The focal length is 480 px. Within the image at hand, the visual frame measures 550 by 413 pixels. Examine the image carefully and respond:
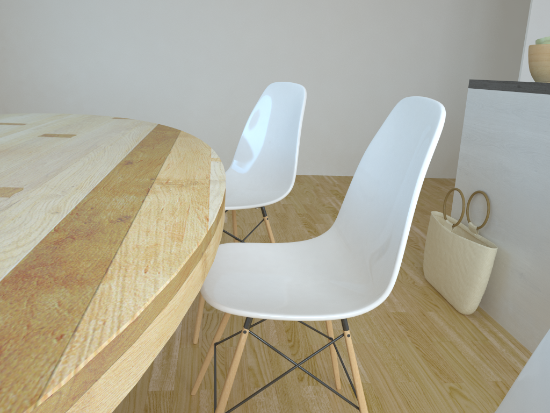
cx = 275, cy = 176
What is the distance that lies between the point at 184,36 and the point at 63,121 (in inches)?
102

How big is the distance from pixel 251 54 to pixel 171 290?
389 cm

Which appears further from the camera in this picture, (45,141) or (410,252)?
(410,252)

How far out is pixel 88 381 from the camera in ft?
1.15

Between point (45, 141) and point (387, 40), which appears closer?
point (45, 141)

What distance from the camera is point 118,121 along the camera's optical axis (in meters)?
1.78

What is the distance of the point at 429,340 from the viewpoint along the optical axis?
1759 millimetres

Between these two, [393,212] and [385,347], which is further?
[385,347]

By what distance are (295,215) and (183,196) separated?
96.0 inches

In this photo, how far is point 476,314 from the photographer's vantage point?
77.5 inches

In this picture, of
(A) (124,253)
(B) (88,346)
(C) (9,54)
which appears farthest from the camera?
(C) (9,54)

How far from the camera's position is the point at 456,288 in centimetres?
197

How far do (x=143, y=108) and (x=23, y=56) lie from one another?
104 cm

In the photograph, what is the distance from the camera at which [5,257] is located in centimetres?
52

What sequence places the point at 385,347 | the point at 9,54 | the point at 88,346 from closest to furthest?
the point at 88,346, the point at 385,347, the point at 9,54

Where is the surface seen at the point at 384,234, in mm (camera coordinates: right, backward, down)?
(250, -1082, 132)

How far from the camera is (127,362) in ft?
1.33

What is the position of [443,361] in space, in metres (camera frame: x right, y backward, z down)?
(0.58, -1.63, 0.63)

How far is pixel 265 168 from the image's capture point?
6.42ft

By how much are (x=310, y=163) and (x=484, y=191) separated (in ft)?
8.26

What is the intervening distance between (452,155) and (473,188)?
267 cm

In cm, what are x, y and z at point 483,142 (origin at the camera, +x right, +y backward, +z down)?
(90, -204, -14)

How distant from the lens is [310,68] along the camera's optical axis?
169 inches
